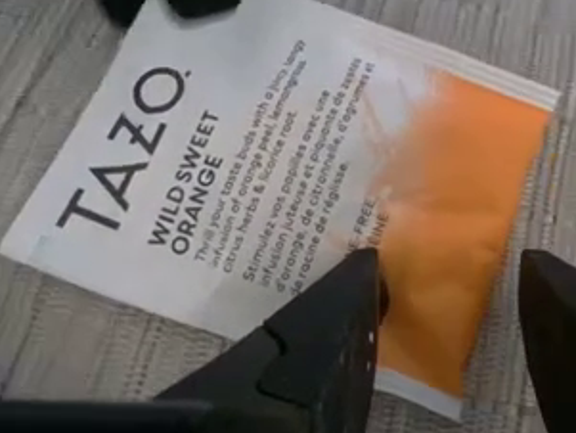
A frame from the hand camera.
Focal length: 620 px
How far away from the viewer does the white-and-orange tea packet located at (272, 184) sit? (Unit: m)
The depth is 0.105 m.
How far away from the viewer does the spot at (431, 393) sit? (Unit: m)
The depth is 0.095 m.
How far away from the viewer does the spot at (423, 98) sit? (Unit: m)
The depth is 0.106 m.
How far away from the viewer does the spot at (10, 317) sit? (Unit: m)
The depth is 0.106 m.
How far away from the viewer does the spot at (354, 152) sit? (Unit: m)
The depth is 0.105 m.
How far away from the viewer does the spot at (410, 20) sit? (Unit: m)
The depth is 0.120 m.
